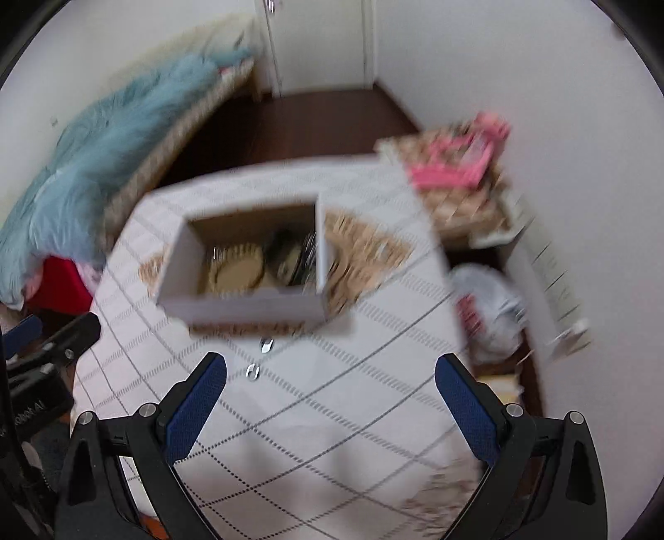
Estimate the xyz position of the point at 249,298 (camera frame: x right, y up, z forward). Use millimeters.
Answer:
(-72, -14, 219)

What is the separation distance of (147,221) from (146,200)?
0.294ft

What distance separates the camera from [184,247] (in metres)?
0.282

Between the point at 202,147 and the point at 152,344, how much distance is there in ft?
5.442

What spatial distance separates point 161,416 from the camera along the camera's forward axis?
60 millimetres

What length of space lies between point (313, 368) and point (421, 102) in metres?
1.464

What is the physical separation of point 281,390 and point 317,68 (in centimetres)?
248.0

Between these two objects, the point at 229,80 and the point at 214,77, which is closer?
the point at 214,77

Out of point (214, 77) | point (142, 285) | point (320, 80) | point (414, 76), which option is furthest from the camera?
point (320, 80)

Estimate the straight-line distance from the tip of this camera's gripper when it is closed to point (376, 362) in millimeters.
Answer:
134

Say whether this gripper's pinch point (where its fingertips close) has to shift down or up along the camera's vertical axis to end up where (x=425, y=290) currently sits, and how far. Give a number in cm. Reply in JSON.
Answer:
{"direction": "up", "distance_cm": 2.8}

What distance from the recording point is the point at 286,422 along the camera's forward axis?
0.728ft

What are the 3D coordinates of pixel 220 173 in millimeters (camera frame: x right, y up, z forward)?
(-594, 593, 1215)

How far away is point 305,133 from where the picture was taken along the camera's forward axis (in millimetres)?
1368

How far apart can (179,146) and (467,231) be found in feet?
3.338

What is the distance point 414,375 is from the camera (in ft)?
0.776

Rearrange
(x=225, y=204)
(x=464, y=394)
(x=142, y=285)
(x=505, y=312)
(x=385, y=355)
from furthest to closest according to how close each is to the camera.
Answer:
(x=505, y=312) > (x=225, y=204) > (x=142, y=285) > (x=385, y=355) > (x=464, y=394)

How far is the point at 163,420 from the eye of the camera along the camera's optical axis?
5.8 cm

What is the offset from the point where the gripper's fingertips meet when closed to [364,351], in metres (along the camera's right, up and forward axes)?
(0.034, -0.034, 0.126)

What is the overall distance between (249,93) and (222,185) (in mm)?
2179

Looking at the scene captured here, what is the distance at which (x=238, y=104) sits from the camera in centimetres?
185.7

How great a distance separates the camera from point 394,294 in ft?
0.934

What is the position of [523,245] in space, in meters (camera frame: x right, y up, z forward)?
(0.559, 0.108, 0.582)

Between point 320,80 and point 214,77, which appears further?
point 320,80

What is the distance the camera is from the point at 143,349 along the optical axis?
10.53 inches

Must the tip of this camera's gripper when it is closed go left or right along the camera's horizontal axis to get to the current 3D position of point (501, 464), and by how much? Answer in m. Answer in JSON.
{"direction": "right", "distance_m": 0.043}

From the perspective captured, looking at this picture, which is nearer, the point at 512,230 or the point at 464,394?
the point at 464,394
